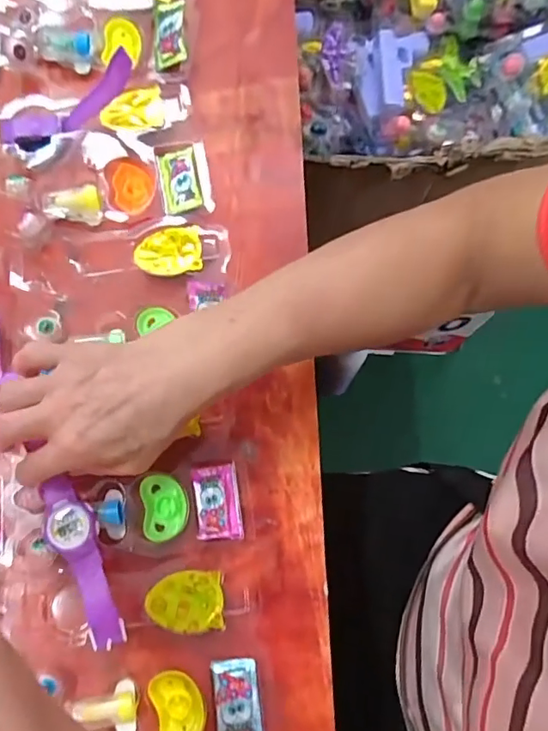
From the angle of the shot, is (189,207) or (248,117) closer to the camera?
(189,207)

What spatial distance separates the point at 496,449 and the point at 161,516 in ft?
2.253

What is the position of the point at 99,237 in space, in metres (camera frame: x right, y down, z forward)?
(-0.142, -0.098, 0.414)

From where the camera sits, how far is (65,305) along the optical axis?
406 millimetres

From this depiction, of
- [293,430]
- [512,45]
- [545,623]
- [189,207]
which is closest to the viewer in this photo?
[545,623]

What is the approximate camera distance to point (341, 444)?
86.7 cm

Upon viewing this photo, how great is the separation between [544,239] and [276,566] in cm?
24.7

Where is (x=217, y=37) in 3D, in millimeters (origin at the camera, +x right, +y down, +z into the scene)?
(-56, -278, 505)

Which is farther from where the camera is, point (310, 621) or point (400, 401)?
point (400, 401)

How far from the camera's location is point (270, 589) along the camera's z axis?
339 mm

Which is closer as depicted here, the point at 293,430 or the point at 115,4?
the point at 293,430

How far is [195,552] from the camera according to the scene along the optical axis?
0.337 m

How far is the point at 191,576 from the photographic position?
1.055 ft

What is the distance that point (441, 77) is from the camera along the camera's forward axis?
0.654 metres

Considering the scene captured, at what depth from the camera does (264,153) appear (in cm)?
47.1

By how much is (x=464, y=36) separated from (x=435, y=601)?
61.8 cm

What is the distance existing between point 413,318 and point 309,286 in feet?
0.242

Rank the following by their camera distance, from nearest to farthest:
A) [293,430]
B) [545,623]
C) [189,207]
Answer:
[545,623]
[293,430]
[189,207]

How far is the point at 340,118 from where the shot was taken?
619 millimetres

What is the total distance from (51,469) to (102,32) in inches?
15.81

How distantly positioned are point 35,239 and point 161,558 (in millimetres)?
269

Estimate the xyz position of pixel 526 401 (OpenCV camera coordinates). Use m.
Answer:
(0.387, 0.071, 0.868)

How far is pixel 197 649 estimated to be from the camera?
31.1cm
